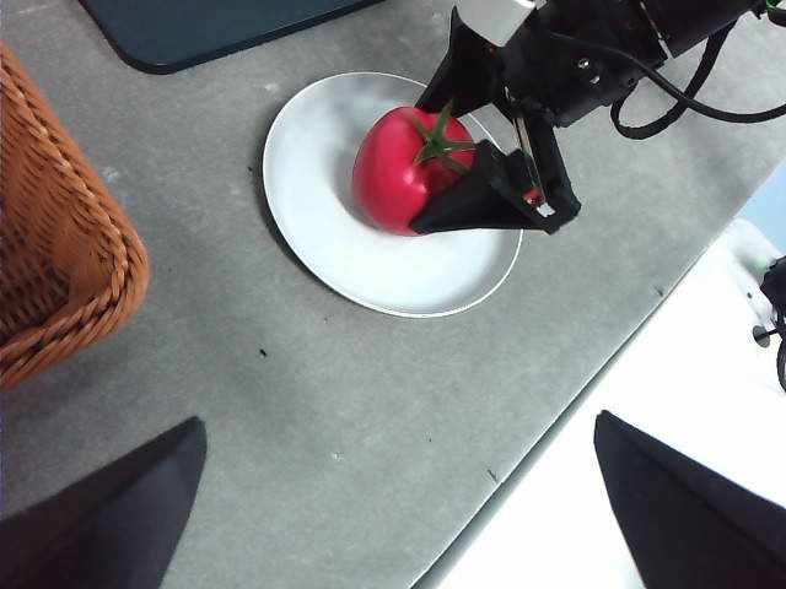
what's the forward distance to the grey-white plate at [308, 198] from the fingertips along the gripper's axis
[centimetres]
26.0 cm forward.
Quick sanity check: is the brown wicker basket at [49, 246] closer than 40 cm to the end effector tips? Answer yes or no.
yes
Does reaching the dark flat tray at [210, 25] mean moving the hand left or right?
Left, no doubt.
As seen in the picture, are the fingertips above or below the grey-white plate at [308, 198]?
In the picture, the fingertips are below the grey-white plate at [308, 198].
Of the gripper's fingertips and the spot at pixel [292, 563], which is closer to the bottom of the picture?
The spot at pixel [292, 563] is nearer the bottom of the picture than the gripper's fingertips.
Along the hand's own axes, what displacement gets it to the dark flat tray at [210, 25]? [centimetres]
It's 13.2 cm left, 11.0 cm up and 31.9 cm forward.
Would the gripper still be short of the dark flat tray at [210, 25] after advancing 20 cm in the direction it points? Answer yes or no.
yes
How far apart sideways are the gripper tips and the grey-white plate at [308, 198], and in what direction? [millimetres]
That's 62 mm left.
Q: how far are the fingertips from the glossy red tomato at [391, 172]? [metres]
0.235 m.
